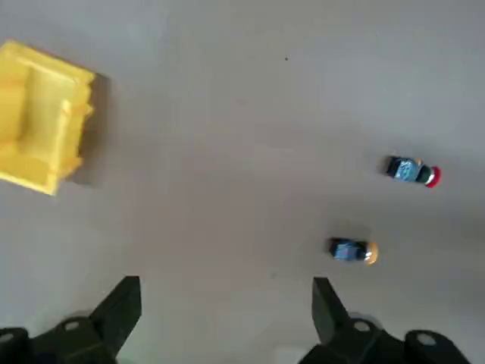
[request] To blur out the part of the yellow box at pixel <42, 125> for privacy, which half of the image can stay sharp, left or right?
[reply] right
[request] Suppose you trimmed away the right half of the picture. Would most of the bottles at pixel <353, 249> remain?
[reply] no
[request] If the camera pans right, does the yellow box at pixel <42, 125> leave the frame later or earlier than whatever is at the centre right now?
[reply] earlier
